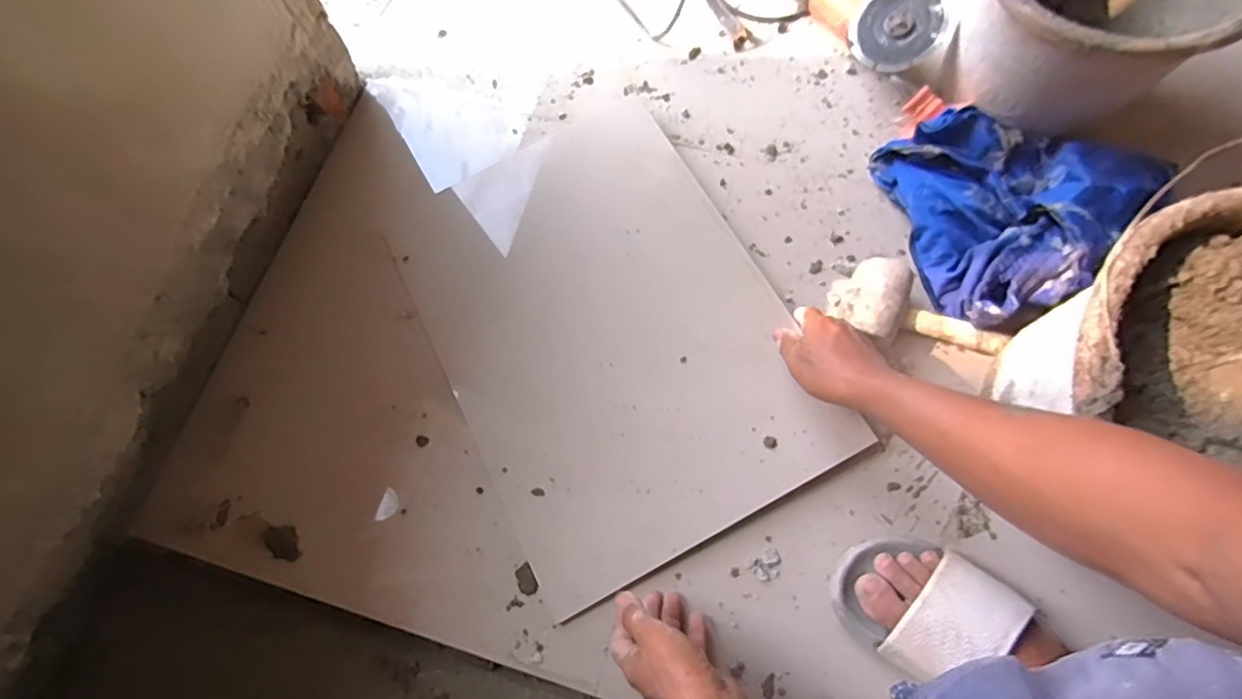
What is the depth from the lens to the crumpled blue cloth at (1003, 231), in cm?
60.0
